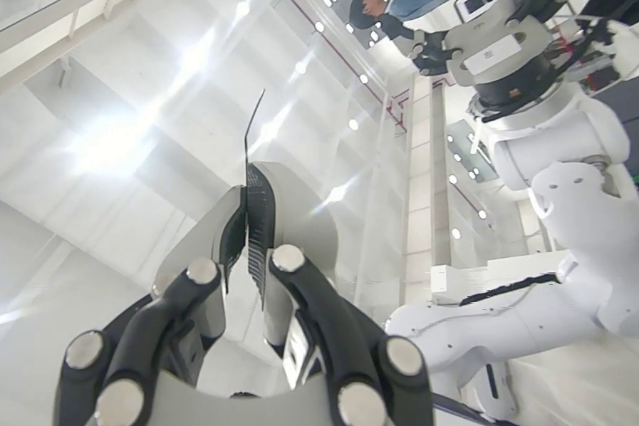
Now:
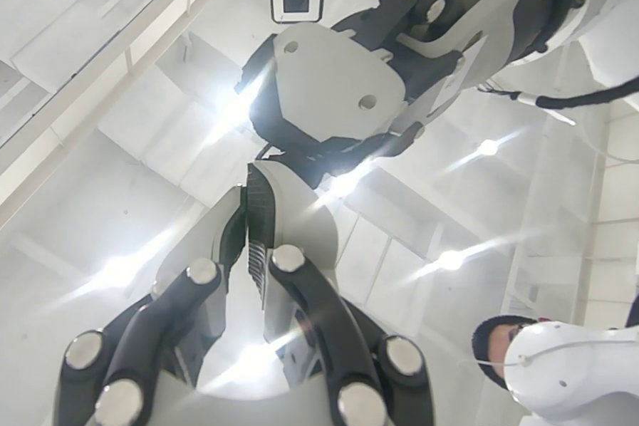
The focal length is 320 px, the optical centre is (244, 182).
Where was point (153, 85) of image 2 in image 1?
[18, 106]
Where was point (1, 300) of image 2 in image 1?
out of view
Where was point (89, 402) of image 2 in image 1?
on the gripper
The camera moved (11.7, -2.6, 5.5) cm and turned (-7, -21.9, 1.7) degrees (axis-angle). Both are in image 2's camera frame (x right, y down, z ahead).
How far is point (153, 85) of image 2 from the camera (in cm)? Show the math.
Match in image 1: (18, 106)
Lens distortion: small
With the camera's turn undone = (18, 106) rotated by (7, 21.9, -1.7) degrees = (162, 84)
Shift in x = 162 - 153 = 9 px, too small to triangulate
Estimated depth ≈ 520.0 cm
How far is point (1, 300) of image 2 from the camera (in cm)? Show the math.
Match in image 1: out of view, so can't triangulate
Estimated depth ≈ 396.4 cm
